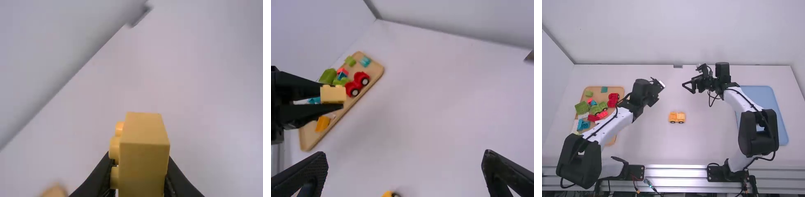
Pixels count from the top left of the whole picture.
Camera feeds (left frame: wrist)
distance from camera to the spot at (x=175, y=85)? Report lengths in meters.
0.279 m
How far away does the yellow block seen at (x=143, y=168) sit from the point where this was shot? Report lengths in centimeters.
6.0 cm
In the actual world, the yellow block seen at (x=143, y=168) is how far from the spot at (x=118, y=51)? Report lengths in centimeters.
33.8 cm
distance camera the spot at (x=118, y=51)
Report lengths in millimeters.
367 mm
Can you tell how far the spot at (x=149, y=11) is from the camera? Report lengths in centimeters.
36.6 cm
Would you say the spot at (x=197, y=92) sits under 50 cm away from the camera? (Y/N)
Y
